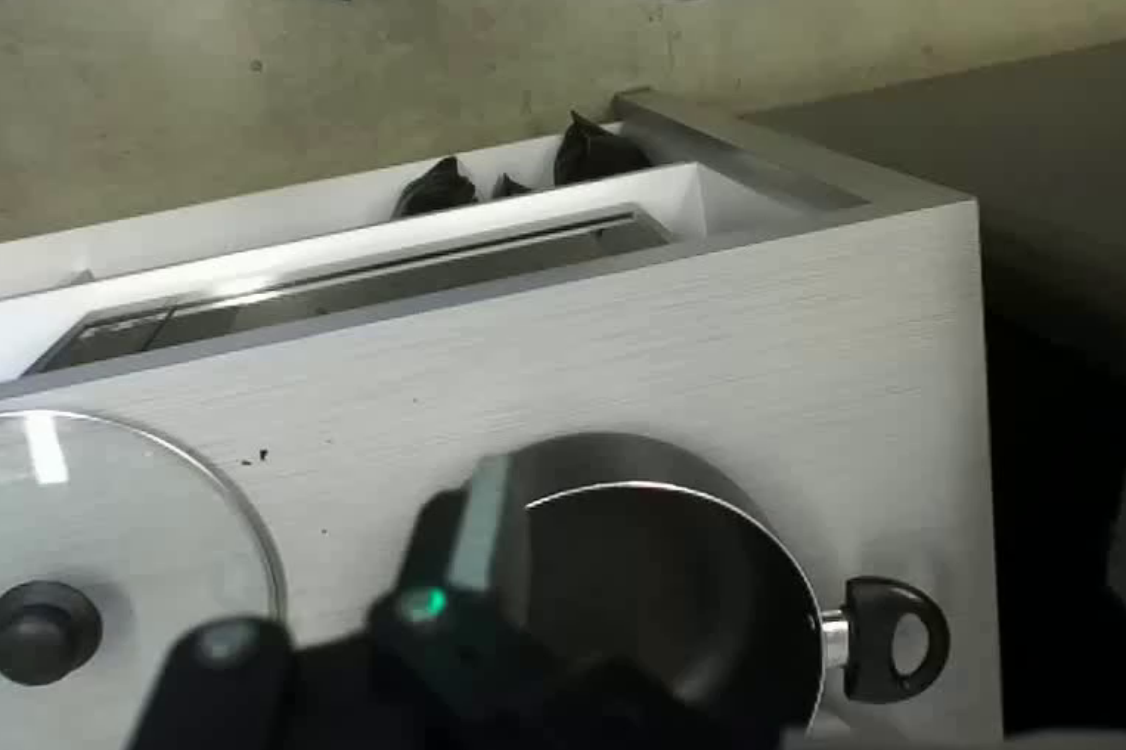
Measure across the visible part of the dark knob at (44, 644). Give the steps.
True size ≈ 5.6 cm
Edge pixels: (44, 580), (44, 684)
Apparent size = 684 - 580 = 104 px
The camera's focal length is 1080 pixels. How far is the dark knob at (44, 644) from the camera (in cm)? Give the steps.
Depth = focal length * true size / apparent size = 1080 * 5.6 / 104 = 58.2 cm
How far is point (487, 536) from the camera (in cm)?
13.2
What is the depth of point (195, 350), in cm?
63.1
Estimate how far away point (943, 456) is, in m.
0.707
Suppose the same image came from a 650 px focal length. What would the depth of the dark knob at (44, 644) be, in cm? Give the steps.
Depth = focal length * true size / apparent size = 650 * 5.6 / 104 = 35.0 cm
